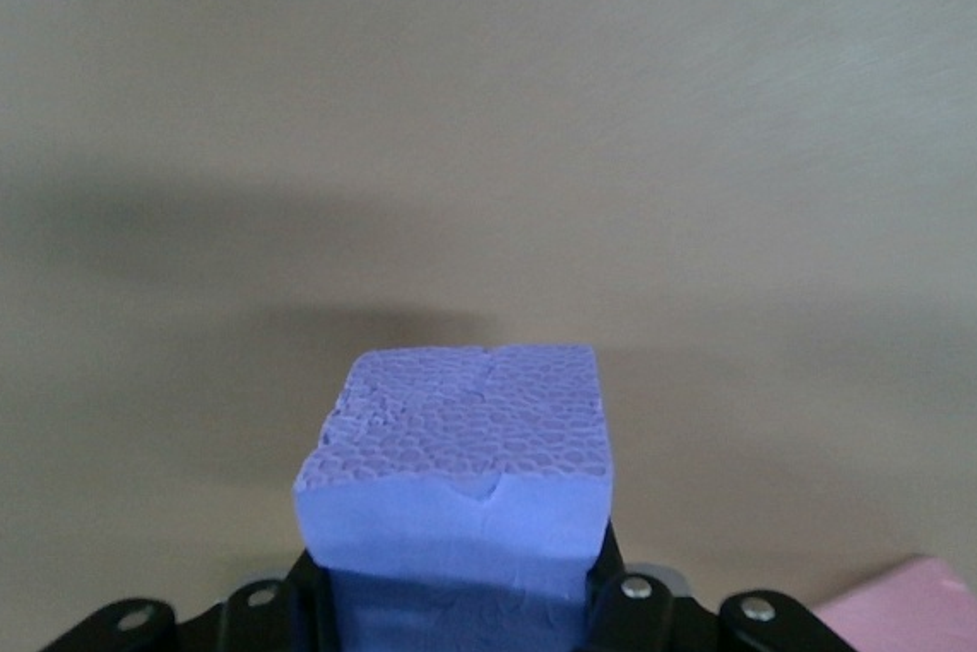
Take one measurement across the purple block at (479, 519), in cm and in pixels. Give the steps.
Actual size ≈ 5.6 cm
Edges: (298, 519), (606, 519)
Size in the image = 606 − 298 = 308 px
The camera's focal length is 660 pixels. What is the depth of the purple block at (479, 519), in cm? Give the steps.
Distance = focal length × actual size / size in the image = 660 × 5.6 / 308 = 12.0 cm
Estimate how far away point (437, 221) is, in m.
0.240
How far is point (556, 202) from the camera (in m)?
0.238
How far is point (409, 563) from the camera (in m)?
0.123
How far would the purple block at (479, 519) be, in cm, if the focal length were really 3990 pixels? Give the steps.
Distance = focal length × actual size / size in the image = 3990 × 5.6 / 308 = 72.5 cm
